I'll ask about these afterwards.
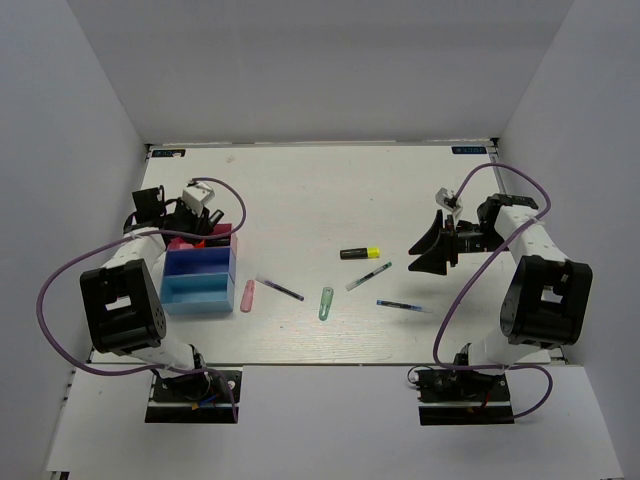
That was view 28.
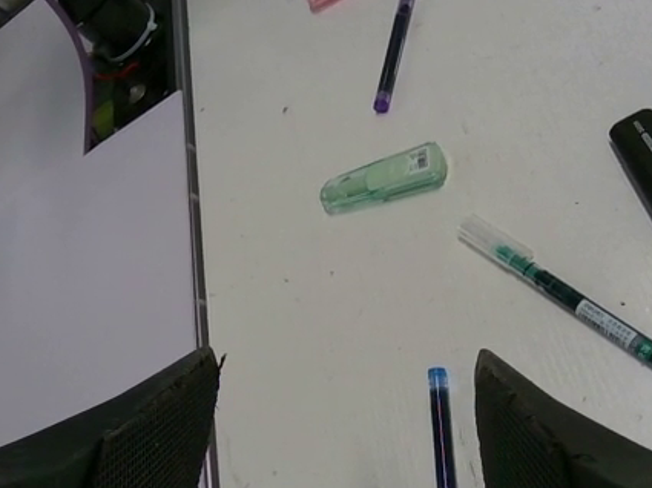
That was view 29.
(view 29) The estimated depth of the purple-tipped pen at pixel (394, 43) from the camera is 42.7 cm.
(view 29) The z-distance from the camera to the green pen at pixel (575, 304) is 28.0 cm.
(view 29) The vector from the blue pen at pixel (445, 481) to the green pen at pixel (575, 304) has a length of 10.6 cm.
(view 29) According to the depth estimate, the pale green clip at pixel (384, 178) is 37.2 cm from the camera.
